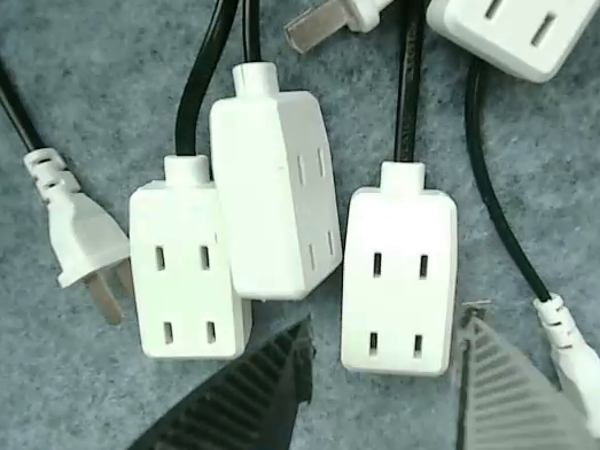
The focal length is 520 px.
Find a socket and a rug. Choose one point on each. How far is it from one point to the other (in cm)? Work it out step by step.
Socket: pixel (398, 269), depth ~ 13.5 cm
Rug: pixel (54, 417), depth ~ 18.3 cm
Offset across the image ~ 12.7 cm
Depth offset = 18.3 - 13.5 = 4.8 cm
Total distance = sqrt(offset across the image**2 + depth offset**2) = sqrt(12.7**2 + 4.8**2) = 13.6 cm
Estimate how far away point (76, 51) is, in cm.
14.4
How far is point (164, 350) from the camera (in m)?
0.15
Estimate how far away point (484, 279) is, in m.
0.15
